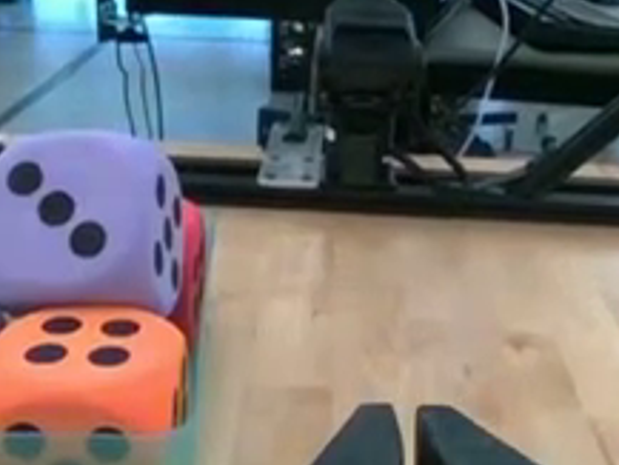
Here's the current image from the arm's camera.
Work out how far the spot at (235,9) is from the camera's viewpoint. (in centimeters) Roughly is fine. about 114 cm
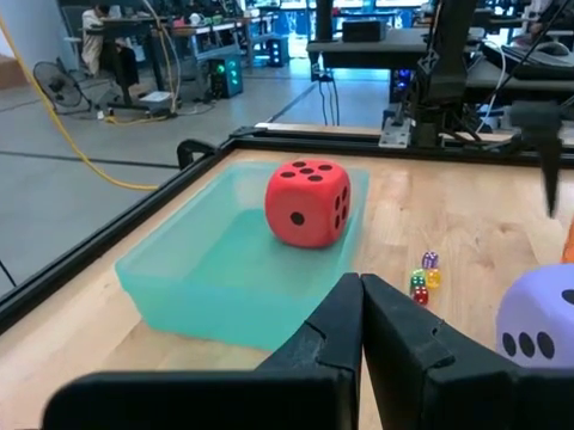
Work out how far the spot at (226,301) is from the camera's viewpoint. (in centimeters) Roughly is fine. about 30 cm
